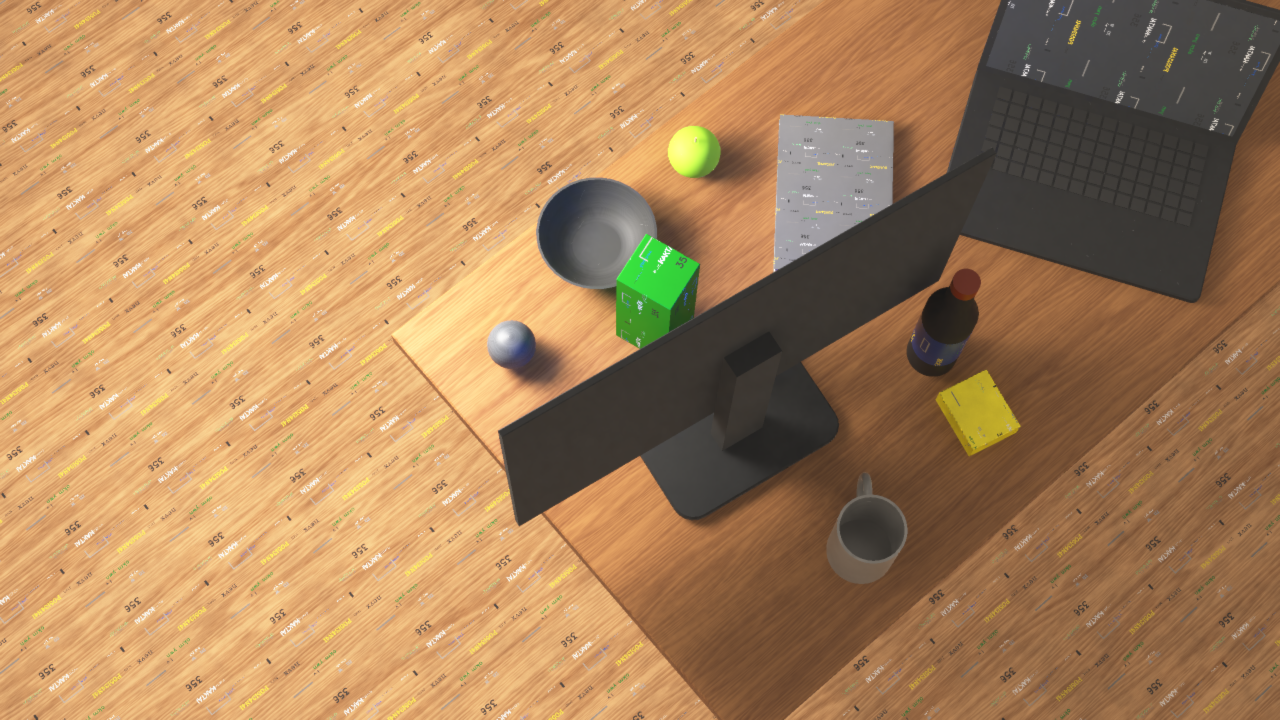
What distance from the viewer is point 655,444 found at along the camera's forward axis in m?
2.087

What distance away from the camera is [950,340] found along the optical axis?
6.878ft

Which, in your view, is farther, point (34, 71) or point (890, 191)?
point (34, 71)

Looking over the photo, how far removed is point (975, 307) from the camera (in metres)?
2.076

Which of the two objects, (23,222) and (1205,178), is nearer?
(1205,178)

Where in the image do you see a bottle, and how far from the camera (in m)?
(945,325), 2.074 m

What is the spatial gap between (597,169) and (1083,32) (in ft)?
3.683

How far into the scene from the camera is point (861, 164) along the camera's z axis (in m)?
2.288

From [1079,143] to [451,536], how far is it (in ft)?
3.959

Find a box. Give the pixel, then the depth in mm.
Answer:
(977, 412), 2175 mm

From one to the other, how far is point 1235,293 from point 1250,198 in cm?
12.7

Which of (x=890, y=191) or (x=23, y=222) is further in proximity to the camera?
(x=23, y=222)

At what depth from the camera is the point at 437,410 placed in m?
3.054

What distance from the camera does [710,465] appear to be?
216.8 cm

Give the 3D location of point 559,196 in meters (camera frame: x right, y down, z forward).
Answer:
(-0.096, -0.194, 2.244)

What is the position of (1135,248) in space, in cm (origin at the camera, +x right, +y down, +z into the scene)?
(59.3, -13.3, 226.1)

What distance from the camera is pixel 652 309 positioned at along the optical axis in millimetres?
2075

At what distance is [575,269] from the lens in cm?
224.7

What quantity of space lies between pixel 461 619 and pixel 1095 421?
45.16 inches
